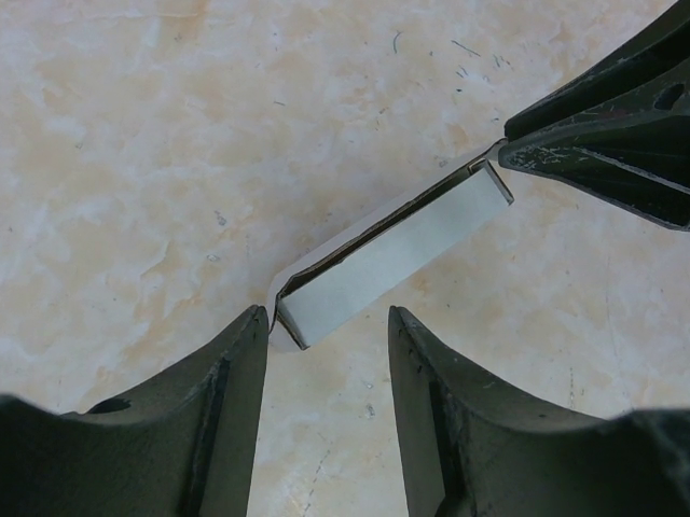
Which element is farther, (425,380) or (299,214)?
(299,214)

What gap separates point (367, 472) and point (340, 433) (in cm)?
2.6

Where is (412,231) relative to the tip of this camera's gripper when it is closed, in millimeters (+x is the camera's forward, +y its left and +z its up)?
(66, -37, 32)

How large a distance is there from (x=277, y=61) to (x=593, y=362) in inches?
11.46

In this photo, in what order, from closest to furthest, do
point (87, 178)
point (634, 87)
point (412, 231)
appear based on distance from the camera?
1. point (634, 87)
2. point (412, 231)
3. point (87, 178)

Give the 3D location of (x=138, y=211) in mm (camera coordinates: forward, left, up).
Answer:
(275, 125, 28)

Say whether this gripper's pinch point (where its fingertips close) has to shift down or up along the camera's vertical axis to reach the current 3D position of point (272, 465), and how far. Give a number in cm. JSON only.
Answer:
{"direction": "down", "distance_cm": 9.4}

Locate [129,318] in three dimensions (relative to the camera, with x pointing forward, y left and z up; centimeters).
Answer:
(25.8, 12.2, -3.4)

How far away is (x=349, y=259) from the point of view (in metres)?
0.204

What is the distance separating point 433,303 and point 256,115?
169 millimetres

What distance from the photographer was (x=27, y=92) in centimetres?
28.1

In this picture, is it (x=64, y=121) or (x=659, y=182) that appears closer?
(x=659, y=182)

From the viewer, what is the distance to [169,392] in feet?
0.262

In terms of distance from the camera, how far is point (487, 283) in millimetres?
306

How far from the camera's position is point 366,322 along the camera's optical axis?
11.16 inches

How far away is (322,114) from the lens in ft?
1.038

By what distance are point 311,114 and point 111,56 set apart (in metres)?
0.136

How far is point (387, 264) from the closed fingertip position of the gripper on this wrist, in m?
0.068

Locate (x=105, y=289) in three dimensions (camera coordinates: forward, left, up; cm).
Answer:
(25.9, 13.7, -1.8)

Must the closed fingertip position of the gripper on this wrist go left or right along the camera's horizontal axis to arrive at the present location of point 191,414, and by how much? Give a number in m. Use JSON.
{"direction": "left", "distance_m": 0.017}

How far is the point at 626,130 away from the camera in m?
0.171

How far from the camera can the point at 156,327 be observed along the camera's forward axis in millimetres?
259

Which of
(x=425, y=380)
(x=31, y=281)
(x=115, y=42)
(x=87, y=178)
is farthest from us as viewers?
(x=115, y=42)

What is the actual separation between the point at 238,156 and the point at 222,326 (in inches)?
4.30

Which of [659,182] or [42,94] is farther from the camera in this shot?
[42,94]

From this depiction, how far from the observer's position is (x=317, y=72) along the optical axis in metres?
0.325

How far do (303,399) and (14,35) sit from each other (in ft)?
0.970
